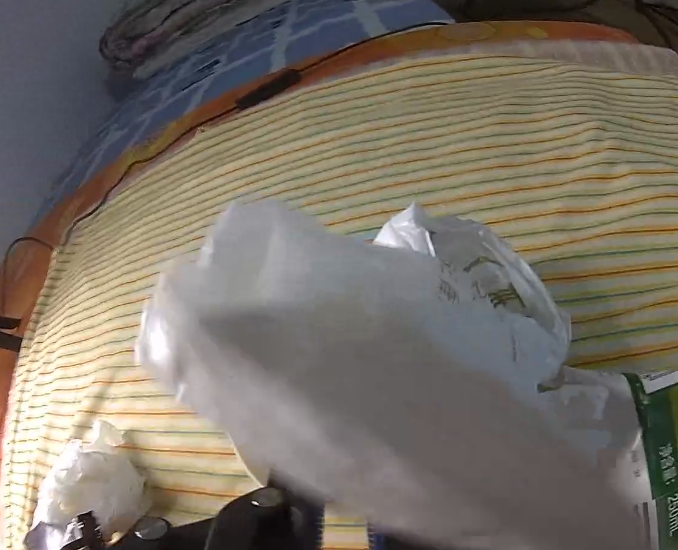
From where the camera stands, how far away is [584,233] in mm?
133

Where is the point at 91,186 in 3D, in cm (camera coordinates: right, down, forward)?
(-36.1, -14.4, 45.5)

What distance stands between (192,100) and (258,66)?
0.127m

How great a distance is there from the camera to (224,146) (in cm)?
26.4

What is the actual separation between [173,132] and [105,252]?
204 millimetres

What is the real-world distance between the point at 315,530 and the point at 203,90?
654mm

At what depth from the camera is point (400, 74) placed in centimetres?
24.0

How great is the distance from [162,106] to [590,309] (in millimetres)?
756

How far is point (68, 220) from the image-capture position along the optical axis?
1.405 feet

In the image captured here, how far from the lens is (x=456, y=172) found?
17.4cm

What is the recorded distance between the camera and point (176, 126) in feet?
1.351

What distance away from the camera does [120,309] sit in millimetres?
214

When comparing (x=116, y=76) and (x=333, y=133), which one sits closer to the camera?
(x=333, y=133)

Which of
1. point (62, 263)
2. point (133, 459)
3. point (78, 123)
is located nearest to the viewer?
point (133, 459)

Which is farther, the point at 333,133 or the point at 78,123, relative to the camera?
the point at 78,123

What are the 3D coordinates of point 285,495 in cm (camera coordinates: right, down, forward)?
(-1.2, 4.9, 7.3)

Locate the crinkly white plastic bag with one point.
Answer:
[335, 367]

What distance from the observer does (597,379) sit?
8.1cm
